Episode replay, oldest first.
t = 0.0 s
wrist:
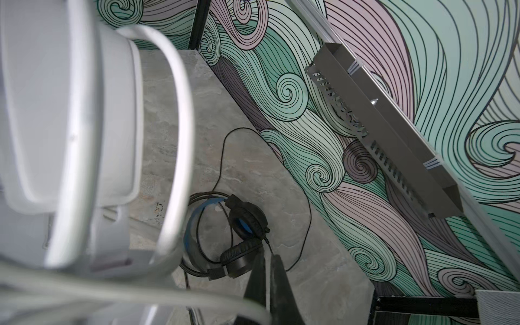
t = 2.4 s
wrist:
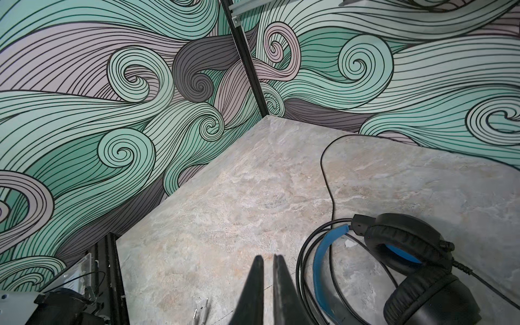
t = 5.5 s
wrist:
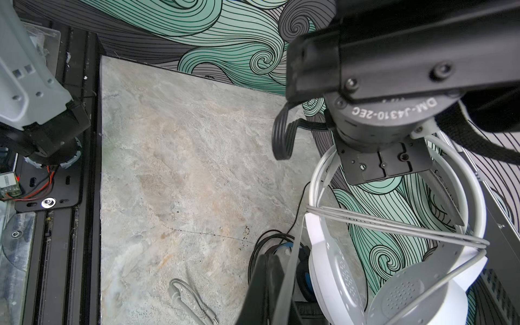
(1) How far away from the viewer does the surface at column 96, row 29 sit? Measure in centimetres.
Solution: Approximately 46 centimeters
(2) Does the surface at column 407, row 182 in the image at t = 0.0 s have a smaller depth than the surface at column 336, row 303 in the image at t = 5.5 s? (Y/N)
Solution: N
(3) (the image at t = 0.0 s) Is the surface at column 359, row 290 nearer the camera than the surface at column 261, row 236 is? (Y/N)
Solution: N
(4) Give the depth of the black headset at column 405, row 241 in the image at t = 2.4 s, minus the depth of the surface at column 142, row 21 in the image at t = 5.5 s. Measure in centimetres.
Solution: -22 centimeters
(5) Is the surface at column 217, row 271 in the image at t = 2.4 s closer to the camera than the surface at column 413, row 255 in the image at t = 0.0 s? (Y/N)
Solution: Y
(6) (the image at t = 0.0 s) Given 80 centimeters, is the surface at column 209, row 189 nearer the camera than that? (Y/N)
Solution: Y
